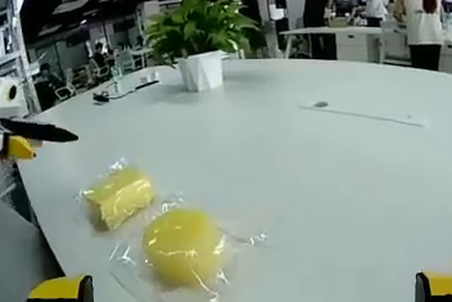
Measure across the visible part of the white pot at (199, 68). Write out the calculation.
Actual span ≈ 13.4 cm
Opposite edges: (182, 76), (221, 68)
Span in pixels = √((221 − 182)² + (76 − 68)²) = 40 px
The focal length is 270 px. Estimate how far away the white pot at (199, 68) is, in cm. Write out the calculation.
Depth = focal length × actual span / span in pixels = 270 × 13.4 / 40 = 90.5 cm
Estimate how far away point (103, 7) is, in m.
5.031
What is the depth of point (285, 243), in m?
0.274
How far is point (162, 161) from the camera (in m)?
0.474
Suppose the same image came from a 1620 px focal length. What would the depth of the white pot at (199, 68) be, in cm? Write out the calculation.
Depth = focal length × actual span / span in pixels = 1620 × 13.4 / 40 = 542.7 cm
